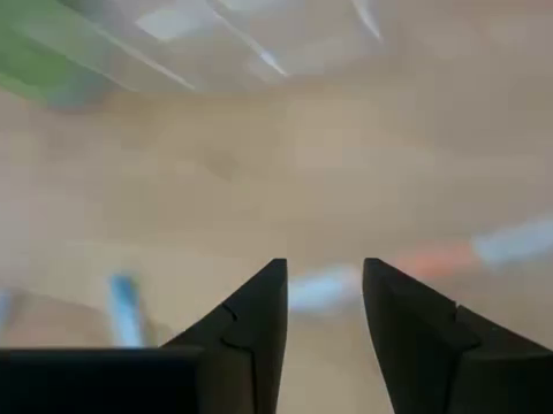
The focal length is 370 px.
Q: Could you figure out which of the surface at (353,129) and the surface at (131,176) is farther away?
A: The surface at (131,176).
Q: Could you figure out which of the surface at (509,245) and the surface at (260,104) is farther away?
A: The surface at (260,104).
Q: Could you figure out which of the surface at (153,255) and the surface at (422,27) is farther away?
A: The surface at (153,255).
Q: Estimate, in the real 3D scene, the distance from the surface at (509,245) to the surface at (422,27). A rough figure will do.
A: 111 mm.
Q: How far from the surface at (142,174) is the surface at (131,176)? A rough figure will do.
A: 10 mm.
Q: Estimate how far from the lens the surface at (142,174) is. A rough figure will do.
A: 260 mm.
